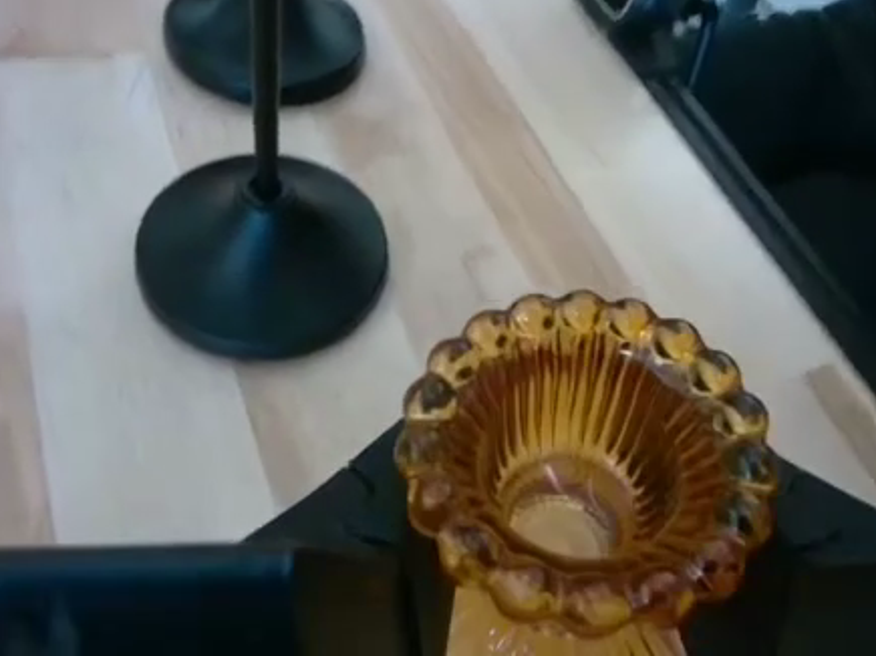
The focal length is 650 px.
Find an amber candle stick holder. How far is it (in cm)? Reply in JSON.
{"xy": [582, 453], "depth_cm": 8.3}
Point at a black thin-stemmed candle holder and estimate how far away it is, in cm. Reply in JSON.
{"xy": [260, 252], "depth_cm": 17.8}
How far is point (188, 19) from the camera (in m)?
0.234
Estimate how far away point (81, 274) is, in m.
0.183
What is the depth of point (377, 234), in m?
0.205
